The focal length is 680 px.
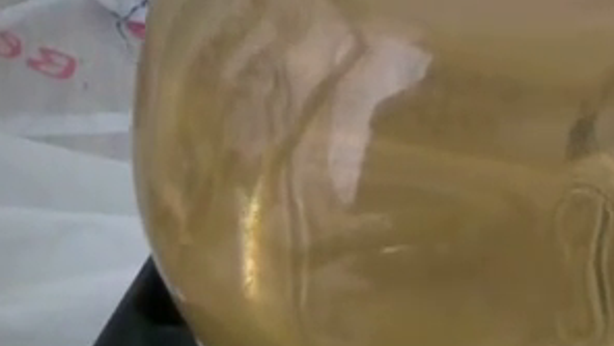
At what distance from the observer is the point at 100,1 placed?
30.2 cm

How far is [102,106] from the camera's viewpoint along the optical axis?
279 mm

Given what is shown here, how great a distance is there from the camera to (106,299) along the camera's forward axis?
20.8 cm

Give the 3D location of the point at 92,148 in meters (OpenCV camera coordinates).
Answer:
(-0.078, -0.010, 0.266)

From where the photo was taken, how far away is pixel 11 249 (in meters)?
0.22

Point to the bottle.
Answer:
(532, 195)

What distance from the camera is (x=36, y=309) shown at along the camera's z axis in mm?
193

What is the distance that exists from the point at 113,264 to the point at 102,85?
0.293ft

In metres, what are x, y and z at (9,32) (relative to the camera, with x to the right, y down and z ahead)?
(-0.112, -0.054, 0.275)

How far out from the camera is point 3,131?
251mm

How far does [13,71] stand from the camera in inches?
10.54

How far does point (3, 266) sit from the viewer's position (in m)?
0.21
